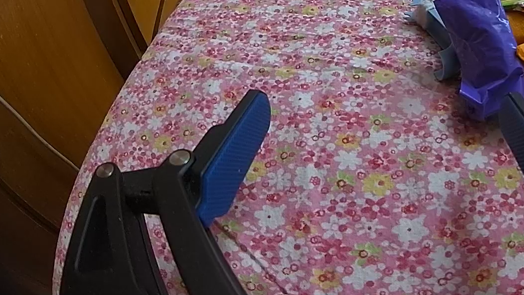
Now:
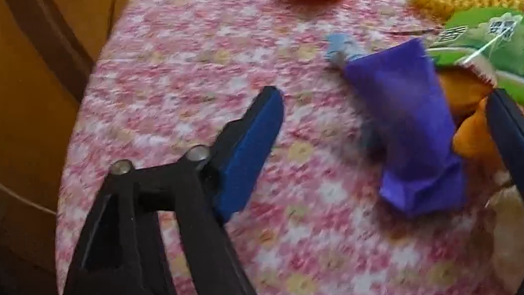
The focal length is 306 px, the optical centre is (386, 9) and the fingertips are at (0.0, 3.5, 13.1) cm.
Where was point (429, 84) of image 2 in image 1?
[498, 12]
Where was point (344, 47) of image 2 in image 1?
[424, 2]
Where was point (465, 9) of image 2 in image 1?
out of view
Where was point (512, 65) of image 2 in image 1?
out of view
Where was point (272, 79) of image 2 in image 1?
[358, 27]
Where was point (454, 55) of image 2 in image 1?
[513, 1]
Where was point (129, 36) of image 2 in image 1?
out of view
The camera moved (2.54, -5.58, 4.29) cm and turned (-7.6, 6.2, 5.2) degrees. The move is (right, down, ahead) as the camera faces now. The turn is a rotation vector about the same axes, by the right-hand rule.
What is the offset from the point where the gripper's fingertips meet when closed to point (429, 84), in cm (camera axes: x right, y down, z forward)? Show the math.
In image 1: (498, 12)
Lens distortion: small
Without the rotation = (498, 12) rotated by (7.6, -6.2, -5.2) degrees = (461, -37)
Shift in y = -37 − 84 = -121 px
Pixels from centre = -37 − 9 = -46 px
Depth = (focal length × move down − pixels from centre × move ahead) ÷ shift = (306 × (-5.58) − (-46) × 4.29) ÷ (-121) = (-1707.48 − (-197.34)) ÷ (-121) = -1510.14 ÷ (-121) = 12.5 cm
Right of the camera = (x − centre x) × depth ÷ focal length = (429 − 386) × 12.5 ÷ 306 = 1.8 cm
Down from the camera = (y − centre y) × depth ÷ focal length = (84 − 9) × 12.5 ÷ 306 = 3.1 cm
From the fingertips = (right, down, depth) − fingertips = (1.8, 3.1, 12.5) − (0.0, 3.5, 13.1) = (1.8, -0.4, -0.6) cm
Between the fingers? yes
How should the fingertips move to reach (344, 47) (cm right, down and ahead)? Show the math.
In image 1: (424, 2)
Lens distortion: small
Without the rotation = (424, 2) rotated by (7.6, -6.2, -5.2) degrees = (388, -41)
Shift in y = -41 − 47 = -88 px
Pixels from centre = -41 − 9 = -50 px
Depth = (focal length × move down − pixels from centre × move ahead) ÷ shift = (306 × (-5.58) − (-50) × 4.29) ÷ (-88) = (-1707.48 − (-214.5)) ÷ (-88) = -1492.98 ÷ (-88) = 17.0 cm
Right of the camera = (x − centre x) × depth ÷ focal length = (344 − 386) × 17.0 ÷ 306 = -2.3 cm
Down from the camera = (y − centre y) × depth ÷ focal length = (47 − 9) × 17.0 ÷ 306 = 2.1 cm
From the fingertips = (right, down, depth) − fingertips = (-2.3, 2.1, 17.0) − (0.0, 3.5, 13.1) = (-2.3, -1.4, 3.9) cm
Between the fingers? no
